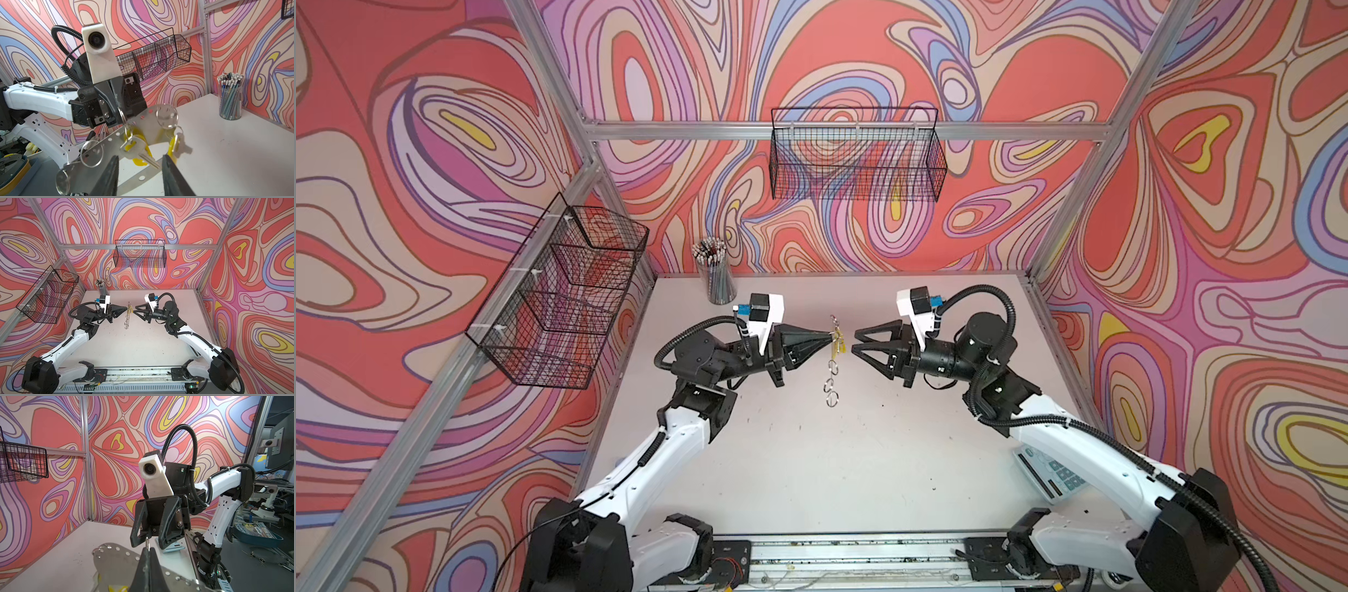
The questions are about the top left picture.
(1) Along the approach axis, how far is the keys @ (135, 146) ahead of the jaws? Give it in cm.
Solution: Approx. 2.0 centimetres.
